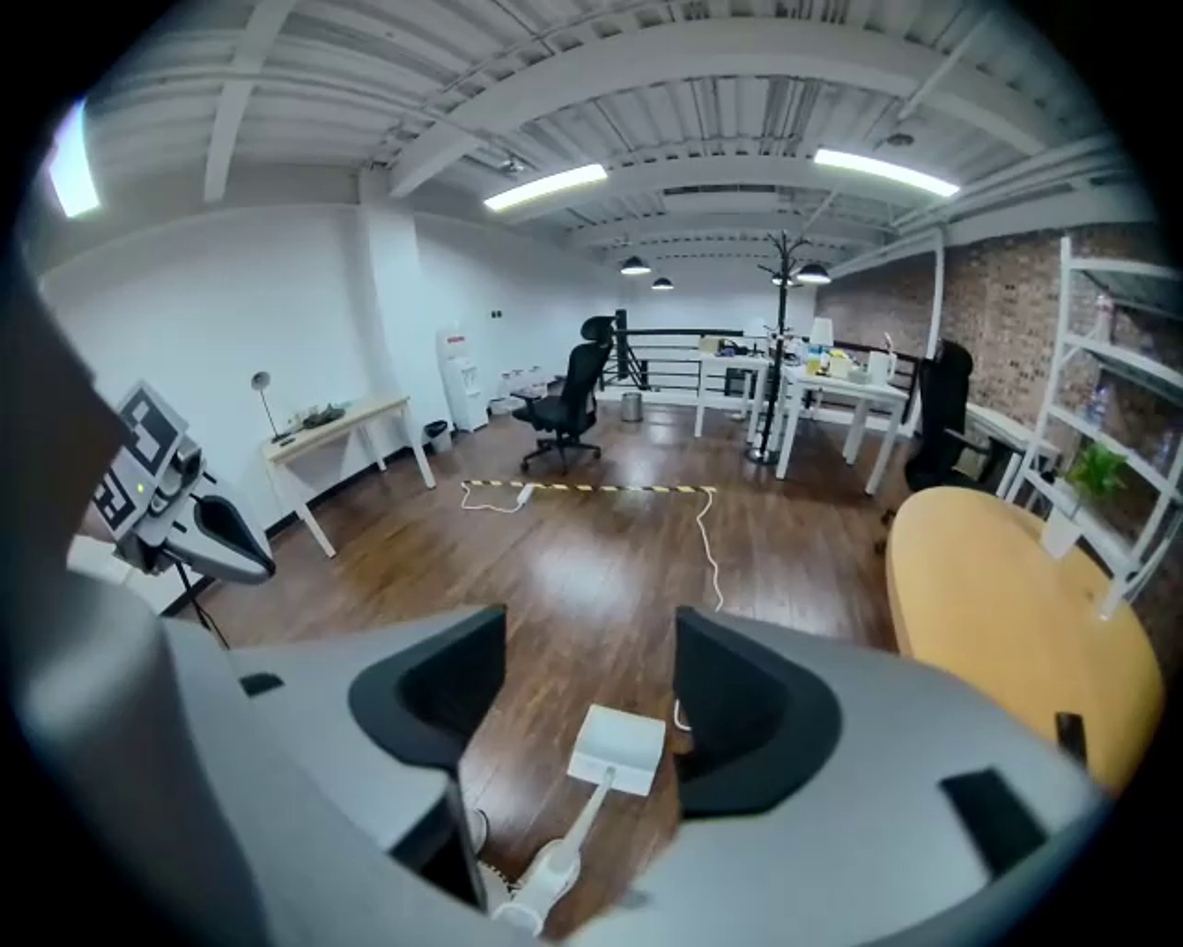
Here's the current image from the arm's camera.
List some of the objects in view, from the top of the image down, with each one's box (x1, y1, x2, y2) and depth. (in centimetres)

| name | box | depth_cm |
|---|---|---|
| black coat rack | [747, 231, 810, 466] | 204.8 |
| black office chair | [512, 316, 614, 474] | 184.7 |
| white water dispenser | [438, 326, 488, 431] | 273.1 |
| white desk | [695, 353, 769, 442] | 200.0 |
| gray trash can | [621, 392, 643, 422] | 278.0 |
| black trash bin | [423, 420, 451, 453] | 248.2 |

